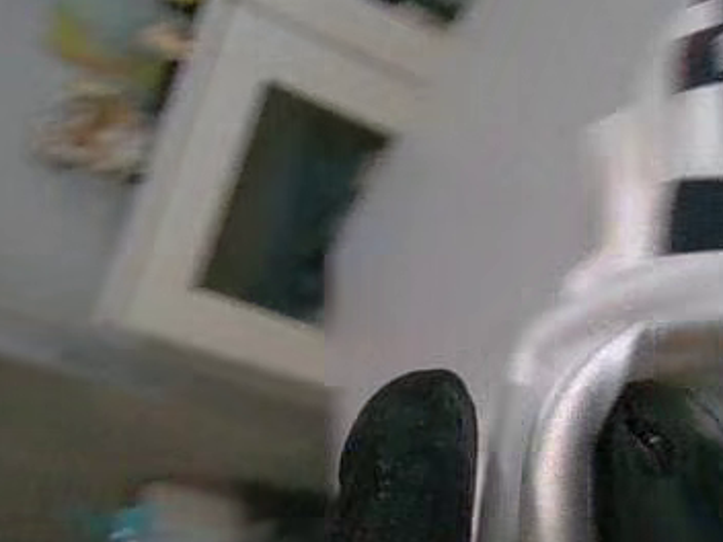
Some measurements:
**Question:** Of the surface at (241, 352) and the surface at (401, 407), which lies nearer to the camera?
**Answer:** surface at (401, 407)

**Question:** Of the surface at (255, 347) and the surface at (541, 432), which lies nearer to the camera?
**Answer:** surface at (541, 432)

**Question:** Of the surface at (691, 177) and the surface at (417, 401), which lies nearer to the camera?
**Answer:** surface at (417, 401)

